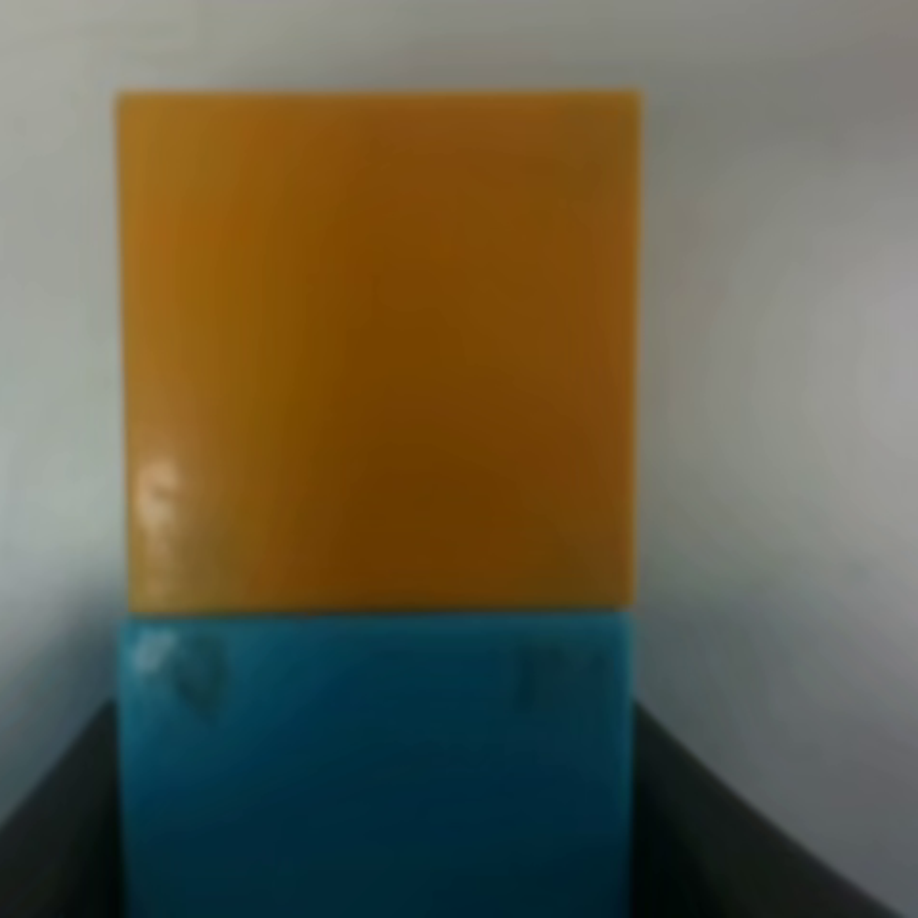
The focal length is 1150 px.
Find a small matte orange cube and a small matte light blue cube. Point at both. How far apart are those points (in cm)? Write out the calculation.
Small matte orange cube: at (379, 343), depth ≈ 9.5 cm
Small matte light blue cube: at (375, 737), depth ≈ 9.7 cm
Offset across the image ≈ 3.3 cm
Depth offset = 9.7 − 9.5 = 0.2 cm
Total distance = √(offset across the image² + depth offset²) = √(3.3² + 0.2²) = 3.3 cm
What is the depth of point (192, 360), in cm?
9.5
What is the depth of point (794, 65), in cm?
12.1
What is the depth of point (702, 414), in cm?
12.2
